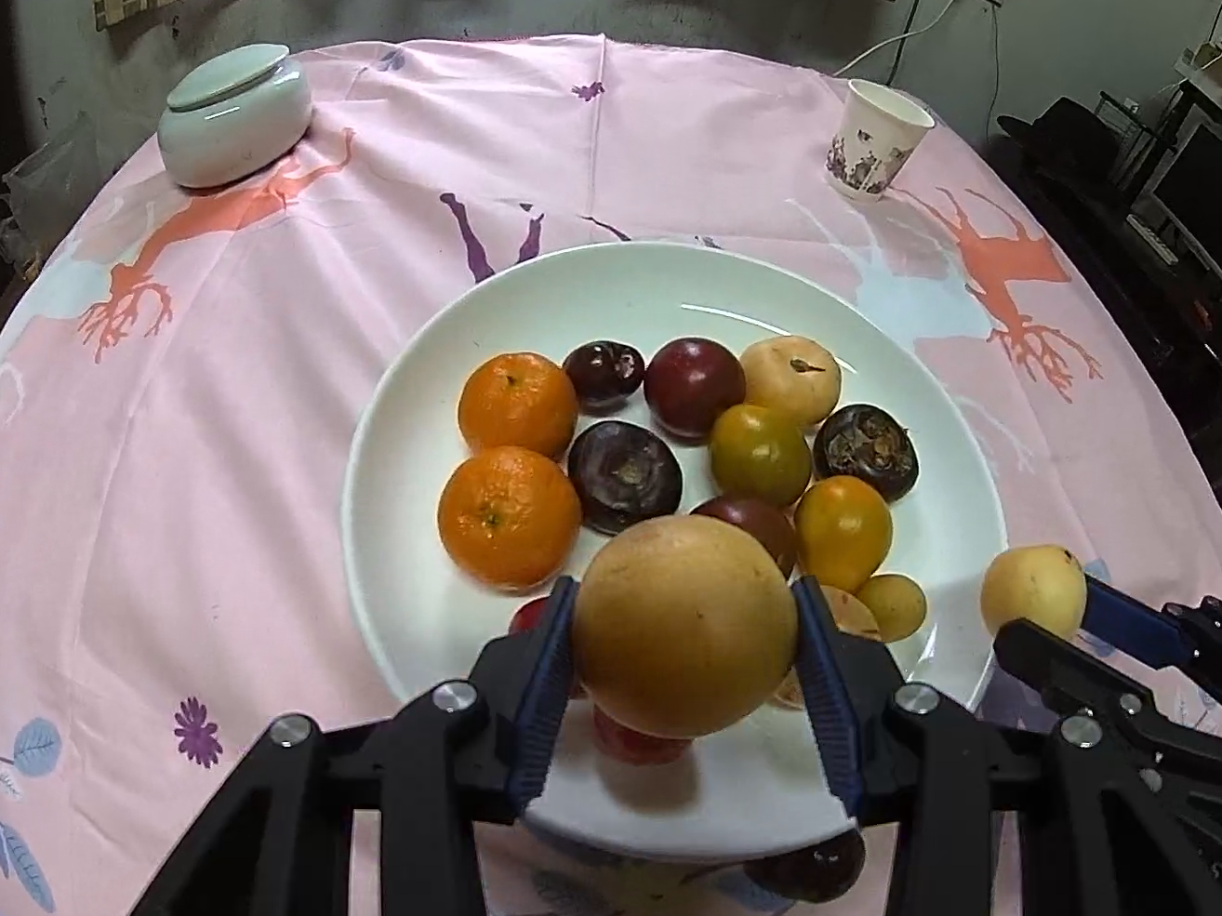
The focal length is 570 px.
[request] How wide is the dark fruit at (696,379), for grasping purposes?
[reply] Approx. 3.8 centimeters.
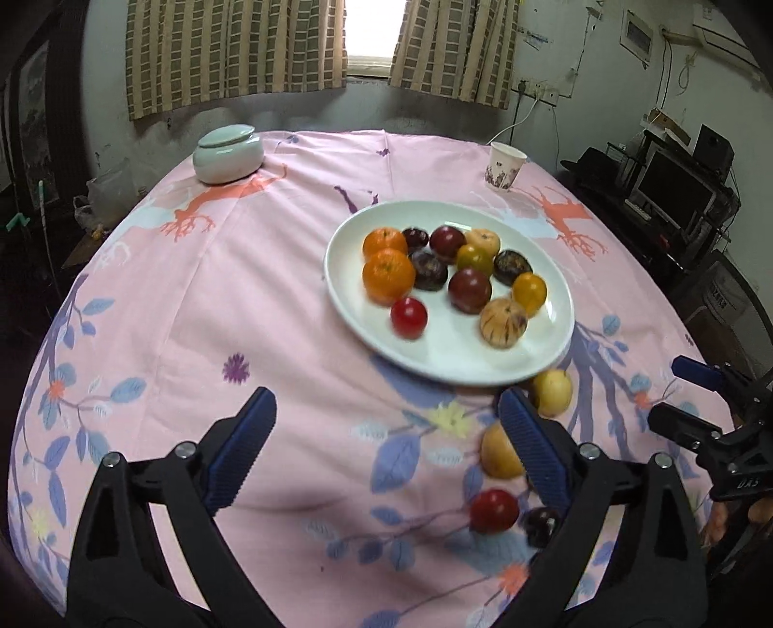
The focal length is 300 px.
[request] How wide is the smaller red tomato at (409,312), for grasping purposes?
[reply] Approx. 3.1 centimeters.
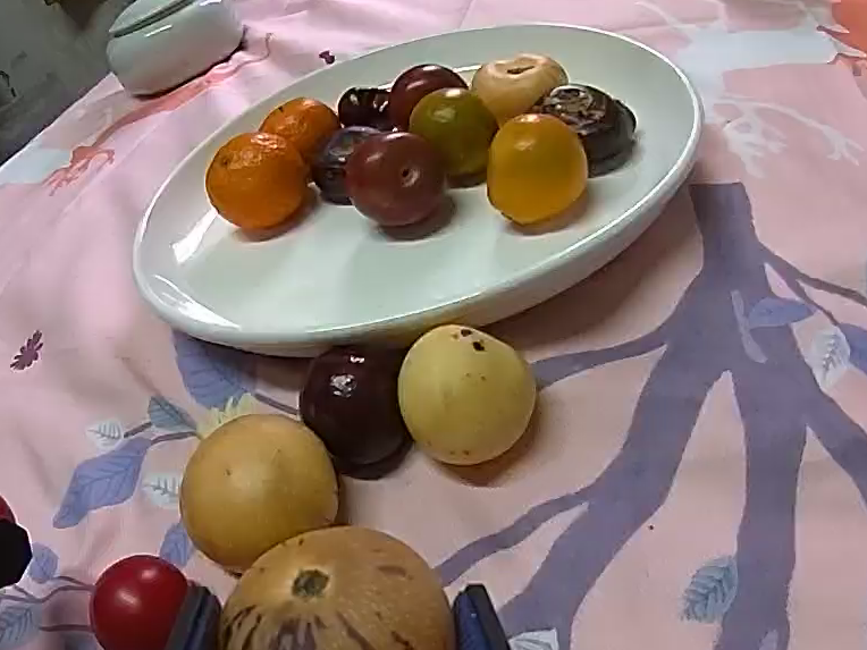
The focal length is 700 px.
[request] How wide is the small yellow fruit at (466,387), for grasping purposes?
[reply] Approx. 3.7 centimeters.
